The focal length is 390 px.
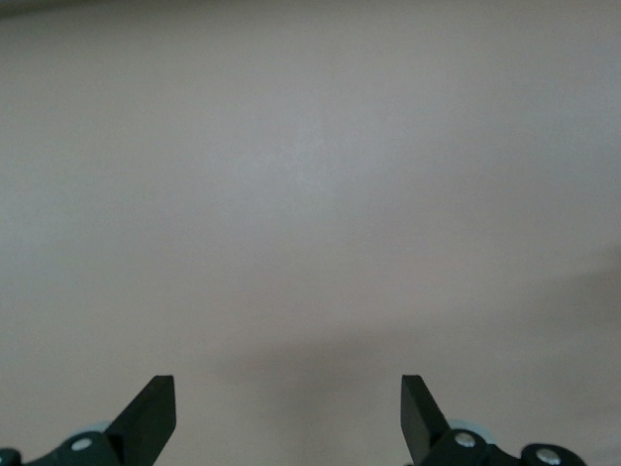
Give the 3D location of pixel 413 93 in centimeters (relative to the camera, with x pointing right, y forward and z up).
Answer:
(16.2, 60.0, 21.8)

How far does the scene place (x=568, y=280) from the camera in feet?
2.01

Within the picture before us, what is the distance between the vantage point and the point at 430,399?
5.09 inches

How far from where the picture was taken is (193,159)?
0.61 metres

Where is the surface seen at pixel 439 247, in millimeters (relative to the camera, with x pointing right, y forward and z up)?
(207, 615, -23)

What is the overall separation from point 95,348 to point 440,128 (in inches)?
26.06

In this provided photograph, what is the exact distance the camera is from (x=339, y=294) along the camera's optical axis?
24.51 inches

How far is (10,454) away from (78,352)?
0.62 m

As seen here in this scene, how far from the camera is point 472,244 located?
613 mm

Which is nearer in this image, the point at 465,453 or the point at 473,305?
the point at 465,453

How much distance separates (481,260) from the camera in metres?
0.61

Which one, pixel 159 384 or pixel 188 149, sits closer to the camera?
pixel 159 384

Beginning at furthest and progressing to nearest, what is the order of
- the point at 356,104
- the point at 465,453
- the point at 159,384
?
the point at 356,104, the point at 159,384, the point at 465,453

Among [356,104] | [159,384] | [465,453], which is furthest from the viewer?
[356,104]

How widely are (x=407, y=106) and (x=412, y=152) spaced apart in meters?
0.07

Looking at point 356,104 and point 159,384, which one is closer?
point 159,384

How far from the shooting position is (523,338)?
0.62 meters

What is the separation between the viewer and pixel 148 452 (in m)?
0.13

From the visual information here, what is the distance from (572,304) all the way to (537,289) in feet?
0.21

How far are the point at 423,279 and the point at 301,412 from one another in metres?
0.30

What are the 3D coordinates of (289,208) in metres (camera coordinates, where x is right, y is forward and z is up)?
(-0.033, 0.615, 0.039)

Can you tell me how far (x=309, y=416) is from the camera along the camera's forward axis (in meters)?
0.63
